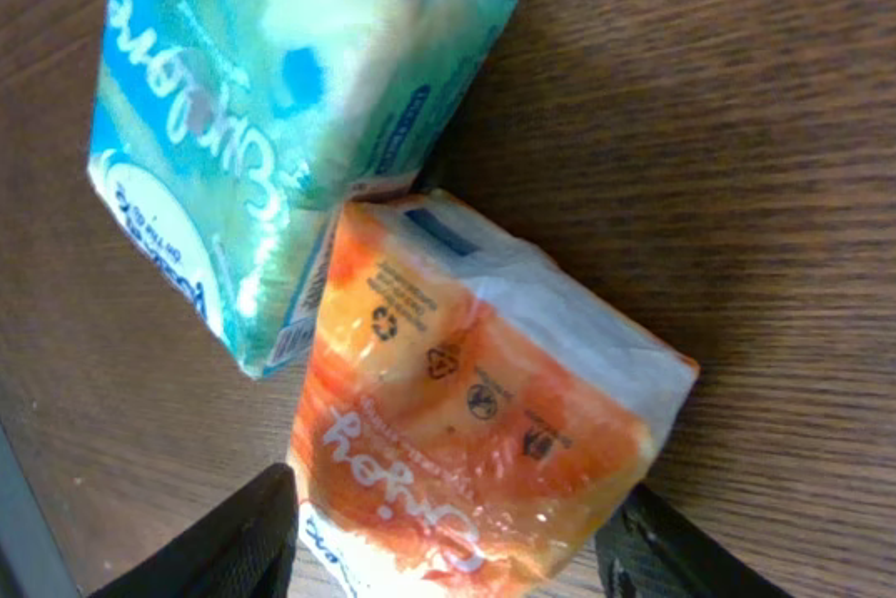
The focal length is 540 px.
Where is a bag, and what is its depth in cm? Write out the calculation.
Location: (493, 395)
Edges: (315, 344), (605, 518)
Size in the image = sqrt((605 - 315)^2 + (518 - 344)^2) = 338 px
True size ≈ 4.6 cm
Distance = focal length * true size / size in the image = 540 * 4.6 / 338 = 7.3 cm
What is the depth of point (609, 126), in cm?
7.7
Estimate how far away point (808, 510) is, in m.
0.079
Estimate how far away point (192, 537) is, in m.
0.067
